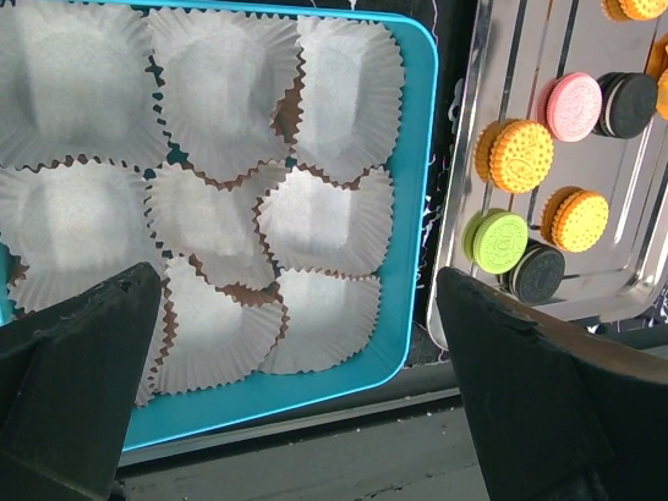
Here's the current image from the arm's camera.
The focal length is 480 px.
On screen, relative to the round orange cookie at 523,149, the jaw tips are lower.
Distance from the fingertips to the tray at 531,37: 24 cm.
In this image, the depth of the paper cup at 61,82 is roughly 20 cm.
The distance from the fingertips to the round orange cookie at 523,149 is 22 cm.
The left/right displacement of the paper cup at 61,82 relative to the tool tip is 10 cm left.
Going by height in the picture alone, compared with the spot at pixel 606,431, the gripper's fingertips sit higher.
